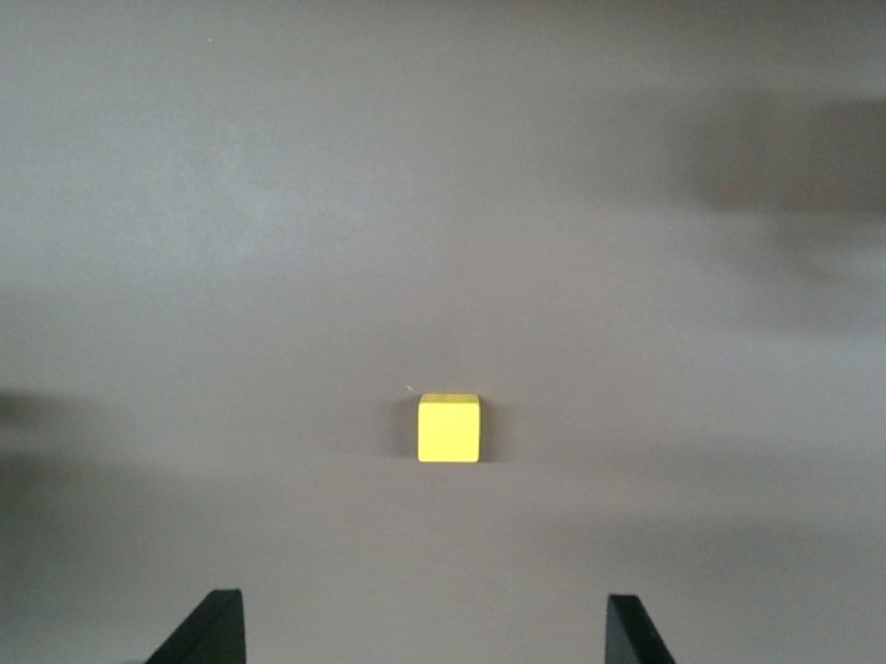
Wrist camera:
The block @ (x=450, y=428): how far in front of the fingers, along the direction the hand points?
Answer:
34.0 cm
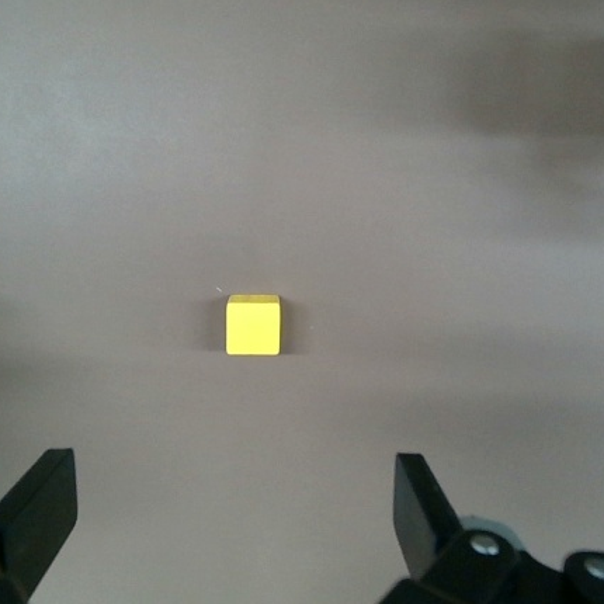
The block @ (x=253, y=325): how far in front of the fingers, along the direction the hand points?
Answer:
34.2 cm
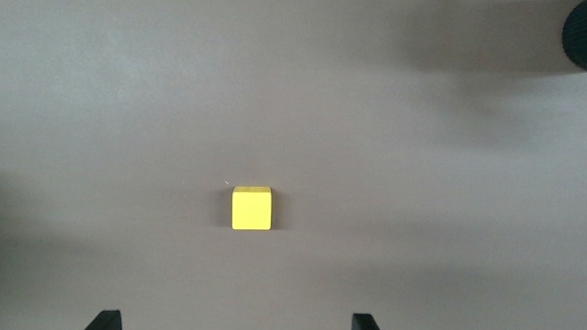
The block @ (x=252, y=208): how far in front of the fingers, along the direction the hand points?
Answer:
34.1 cm
